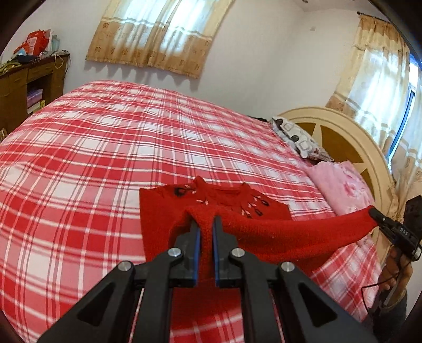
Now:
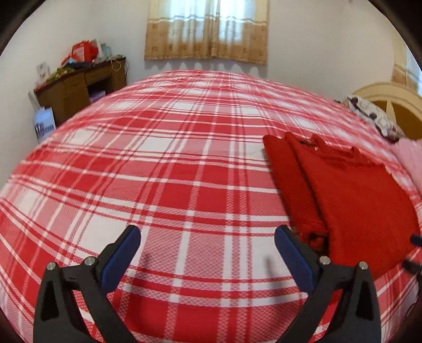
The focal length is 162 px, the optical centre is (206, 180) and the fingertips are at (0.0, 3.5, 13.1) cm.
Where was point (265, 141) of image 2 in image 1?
[141, 193]
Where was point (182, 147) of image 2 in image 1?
[80, 195]
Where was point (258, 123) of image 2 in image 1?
[146, 167]
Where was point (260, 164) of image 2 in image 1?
[135, 212]
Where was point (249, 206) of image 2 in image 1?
[118, 248]
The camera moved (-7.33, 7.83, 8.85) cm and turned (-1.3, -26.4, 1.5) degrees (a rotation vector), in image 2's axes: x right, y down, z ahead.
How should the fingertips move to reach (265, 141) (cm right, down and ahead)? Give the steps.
In image 1: (141, 193)
Lens distortion: too large to triangulate
Depth ≈ 22.9 cm
Right of the camera ≈ 9.1 cm
Down from the camera ≈ -5.9 cm
Offset = (right, down, depth) - fingertips = (9.1, -5.9, 22.9) - (0.0, 3.5, 13.1) = (9.1, -9.4, 9.8) cm
Between the fingers? no
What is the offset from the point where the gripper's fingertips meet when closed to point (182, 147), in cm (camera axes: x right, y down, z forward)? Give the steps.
In image 1: (80, 195)
Lens distortion: too large to triangulate
Depth ≈ 24.1 cm
Right of the camera = (x - centre x) × depth / focal length = (182 - 206) × 24.1 / 162 = -3.6 cm
Down from the camera = (y - centre y) × depth / focal length = (147 - 180) × 24.1 / 162 = -4.9 cm
Offset = (right, down, depth) - fingertips = (-3.6, -4.9, 24.1) - (0.0, 3.5, 13.1) = (-3.6, -8.4, 11.0) cm
Between the fingers? no
